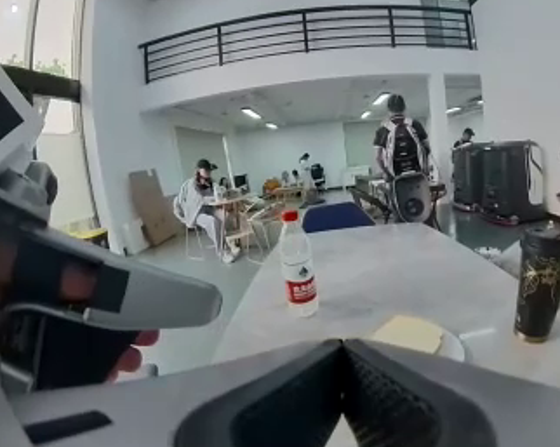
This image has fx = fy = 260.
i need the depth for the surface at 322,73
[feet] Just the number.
12.6
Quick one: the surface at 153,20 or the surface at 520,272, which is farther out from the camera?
surface at 153,20
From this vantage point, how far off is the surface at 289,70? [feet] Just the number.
12.8
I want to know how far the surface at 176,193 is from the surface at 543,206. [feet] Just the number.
20.6
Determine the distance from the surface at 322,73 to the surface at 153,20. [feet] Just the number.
11.5
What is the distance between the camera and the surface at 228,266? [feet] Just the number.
10.1
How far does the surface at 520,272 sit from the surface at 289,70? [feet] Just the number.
14.5
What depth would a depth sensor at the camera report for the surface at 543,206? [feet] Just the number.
7.3
